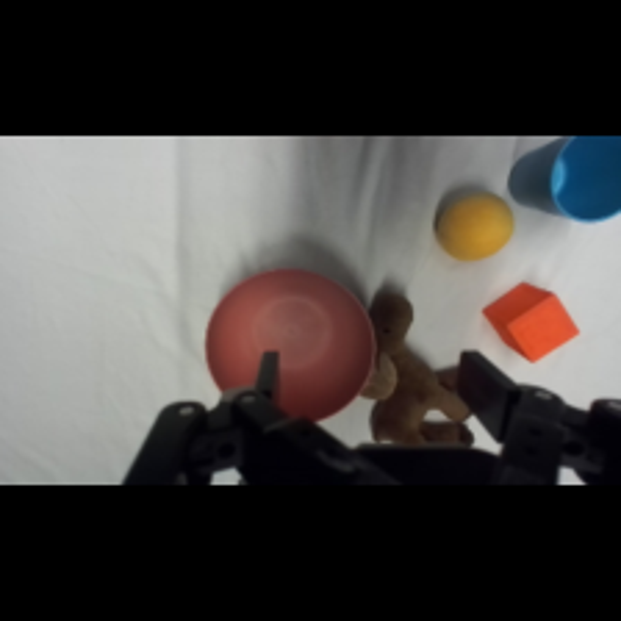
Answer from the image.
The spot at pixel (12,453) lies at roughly 464 millimetres from the camera.
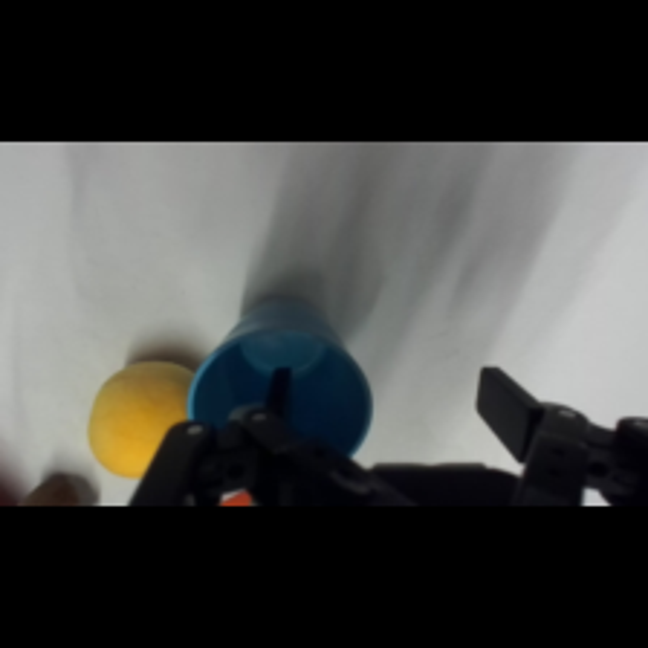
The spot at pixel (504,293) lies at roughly 226 millimetres from the camera.
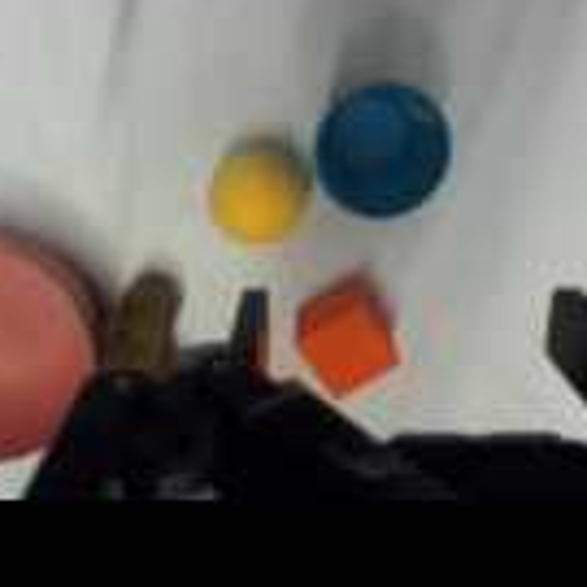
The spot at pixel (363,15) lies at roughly 336 millimetres from the camera.
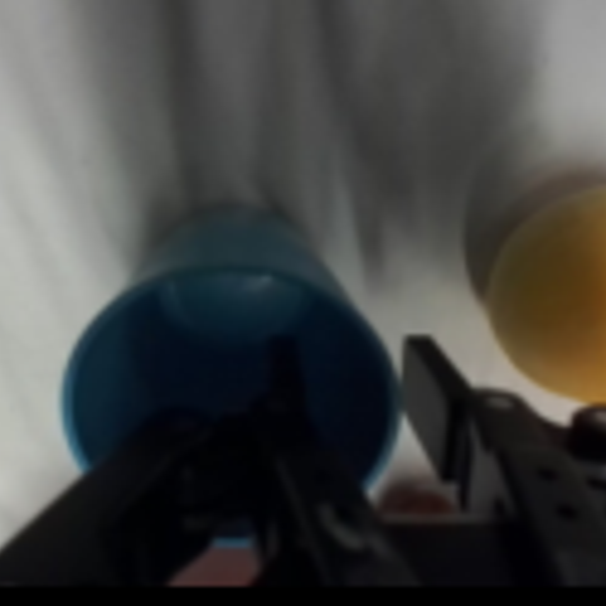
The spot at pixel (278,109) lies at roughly 187 millimetres from the camera.
